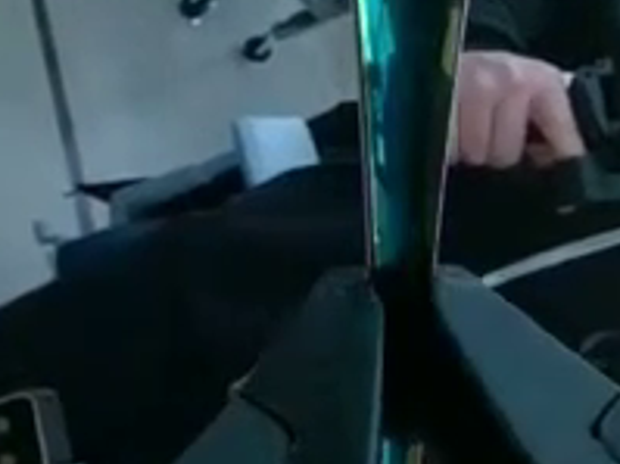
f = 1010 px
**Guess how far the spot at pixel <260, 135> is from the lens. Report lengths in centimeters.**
Approximately 137.9 cm.

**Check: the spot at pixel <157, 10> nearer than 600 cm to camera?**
Yes.

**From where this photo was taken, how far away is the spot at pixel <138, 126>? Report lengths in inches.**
Approximately 116.0 in.

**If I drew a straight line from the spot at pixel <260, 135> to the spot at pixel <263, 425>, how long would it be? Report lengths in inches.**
Approximately 51.8 in.

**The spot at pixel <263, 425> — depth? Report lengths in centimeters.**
Approximately 7.2 cm.

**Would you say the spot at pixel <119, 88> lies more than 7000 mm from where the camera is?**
No.

